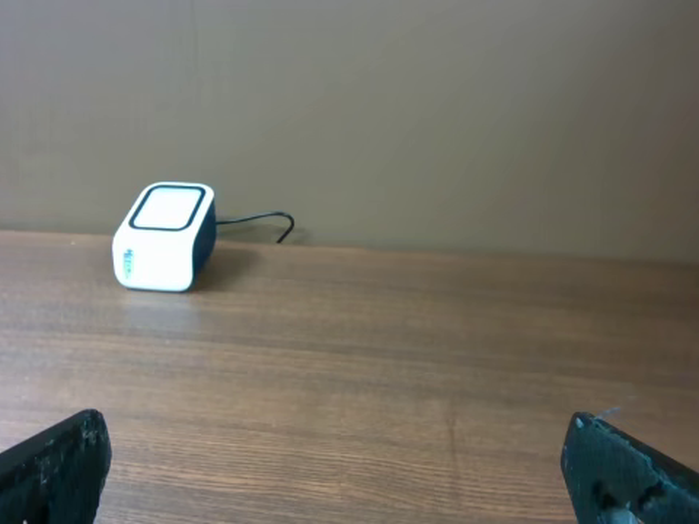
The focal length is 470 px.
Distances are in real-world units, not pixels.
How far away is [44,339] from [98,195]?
27.1 centimetres

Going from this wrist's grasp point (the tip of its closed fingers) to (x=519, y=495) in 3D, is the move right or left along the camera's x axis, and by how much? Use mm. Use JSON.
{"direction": "right", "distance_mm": 110}

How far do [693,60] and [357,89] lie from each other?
36.7 centimetres

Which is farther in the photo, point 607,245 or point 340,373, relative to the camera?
point 607,245

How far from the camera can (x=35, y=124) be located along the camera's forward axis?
1.948 feet

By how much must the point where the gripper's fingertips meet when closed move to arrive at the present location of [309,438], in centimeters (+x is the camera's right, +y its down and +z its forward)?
(-2.6, 9.1, 24.0)

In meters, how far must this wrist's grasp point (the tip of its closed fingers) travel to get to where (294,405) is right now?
0.283

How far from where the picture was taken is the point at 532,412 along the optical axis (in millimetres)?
368

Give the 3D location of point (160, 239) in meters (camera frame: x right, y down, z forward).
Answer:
(-0.200, -0.024, 0.494)

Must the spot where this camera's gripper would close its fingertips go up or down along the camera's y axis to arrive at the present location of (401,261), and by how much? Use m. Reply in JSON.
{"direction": "up", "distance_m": 0.035}

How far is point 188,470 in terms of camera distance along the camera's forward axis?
0.305 metres

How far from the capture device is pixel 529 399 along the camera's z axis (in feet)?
1.250

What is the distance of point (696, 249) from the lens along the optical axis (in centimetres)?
61.3

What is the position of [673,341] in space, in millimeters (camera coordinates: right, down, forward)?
(314, 77, 463)

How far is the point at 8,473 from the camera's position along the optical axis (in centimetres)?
6.6

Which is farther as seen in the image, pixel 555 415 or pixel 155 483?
pixel 555 415

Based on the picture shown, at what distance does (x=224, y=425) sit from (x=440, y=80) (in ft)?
1.414

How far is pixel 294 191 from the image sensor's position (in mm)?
613

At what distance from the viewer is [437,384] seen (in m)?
0.393

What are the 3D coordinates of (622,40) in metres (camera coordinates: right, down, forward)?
(0.295, -0.240, 0.514)

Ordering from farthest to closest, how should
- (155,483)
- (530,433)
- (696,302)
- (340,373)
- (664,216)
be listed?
1. (664,216)
2. (696,302)
3. (340,373)
4. (530,433)
5. (155,483)

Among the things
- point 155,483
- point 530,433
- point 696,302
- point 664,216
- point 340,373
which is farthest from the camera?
point 664,216

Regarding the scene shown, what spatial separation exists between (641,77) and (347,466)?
0.518 metres

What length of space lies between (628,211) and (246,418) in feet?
1.720

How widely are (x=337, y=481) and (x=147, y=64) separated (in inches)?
20.04

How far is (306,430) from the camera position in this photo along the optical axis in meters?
0.342

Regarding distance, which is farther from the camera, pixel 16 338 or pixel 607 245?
pixel 607 245
